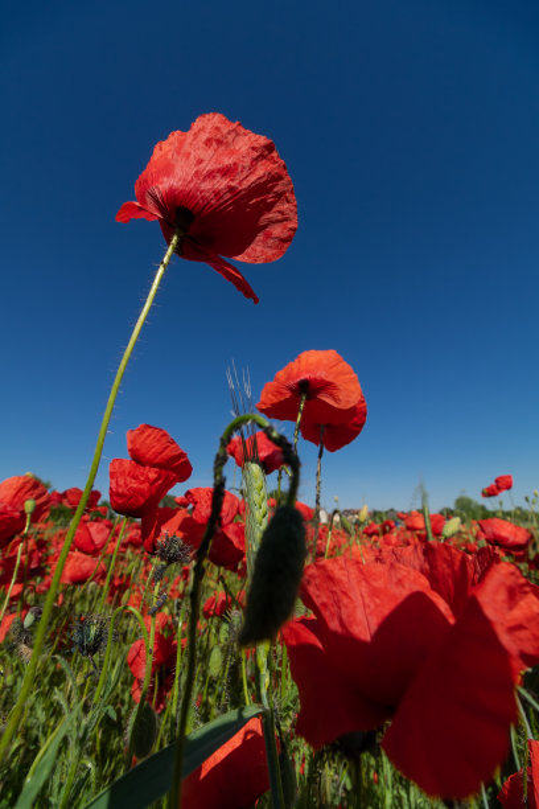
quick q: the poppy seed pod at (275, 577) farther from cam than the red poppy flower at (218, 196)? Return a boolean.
false
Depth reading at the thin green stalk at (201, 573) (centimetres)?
approximately 7.6 centimeters
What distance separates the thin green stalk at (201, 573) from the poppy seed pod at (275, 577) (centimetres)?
approximately 1.5 centimeters
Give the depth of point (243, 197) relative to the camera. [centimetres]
approximately 18.5 centimeters
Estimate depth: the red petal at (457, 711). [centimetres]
approximately 8.0 centimeters
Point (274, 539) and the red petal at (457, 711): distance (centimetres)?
approximately 4.7 centimeters
